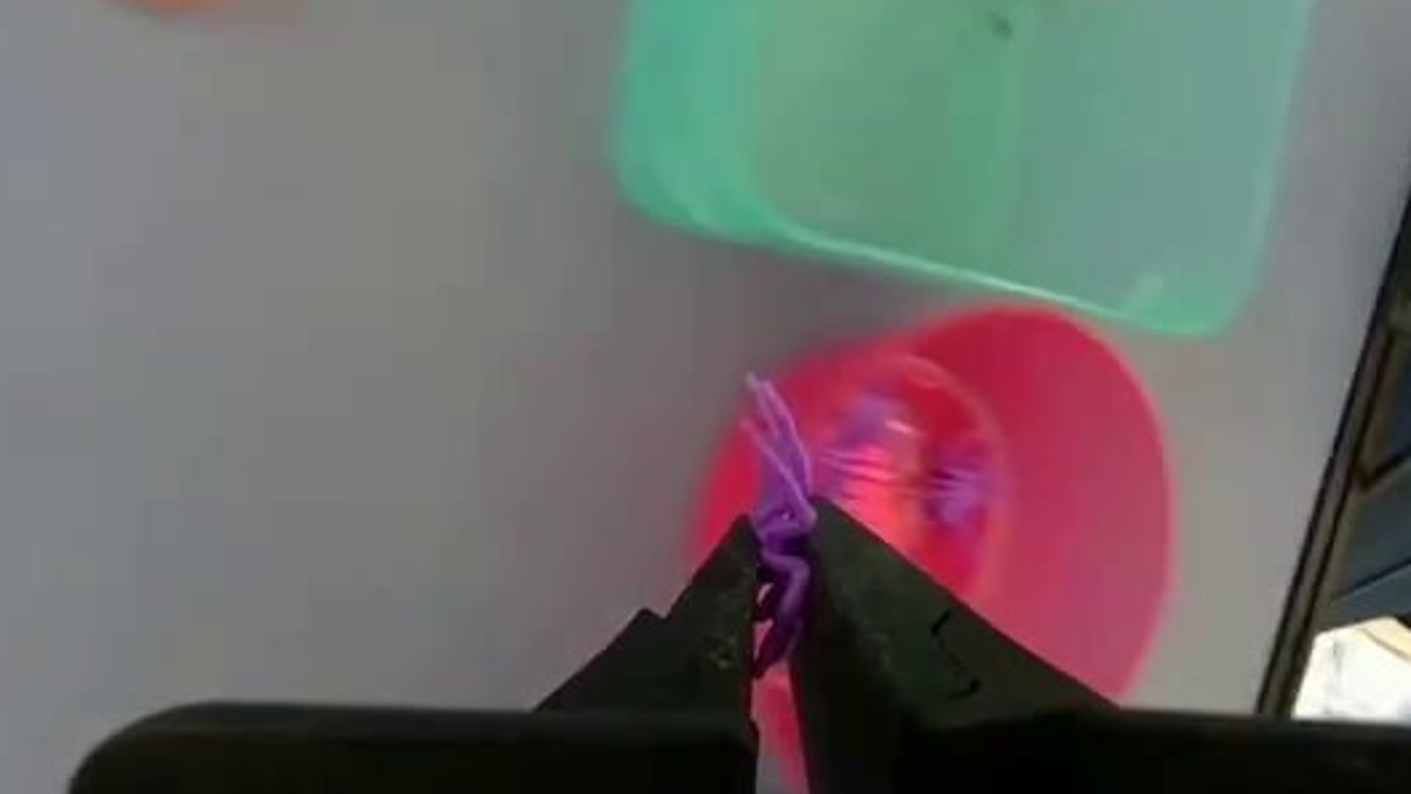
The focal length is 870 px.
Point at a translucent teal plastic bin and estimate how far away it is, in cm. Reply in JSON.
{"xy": [920, 113], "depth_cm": 22.0}
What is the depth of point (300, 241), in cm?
16.4
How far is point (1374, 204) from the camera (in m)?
0.31
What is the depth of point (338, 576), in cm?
17.5
